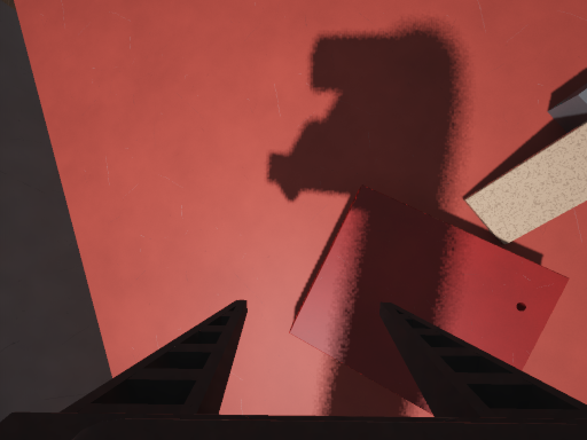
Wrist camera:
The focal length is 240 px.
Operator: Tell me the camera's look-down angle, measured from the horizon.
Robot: about 82 deg
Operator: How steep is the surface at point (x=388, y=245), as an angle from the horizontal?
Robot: about 0 deg
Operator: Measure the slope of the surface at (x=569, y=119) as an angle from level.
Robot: about 90 deg
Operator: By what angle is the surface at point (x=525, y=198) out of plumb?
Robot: about 75 deg
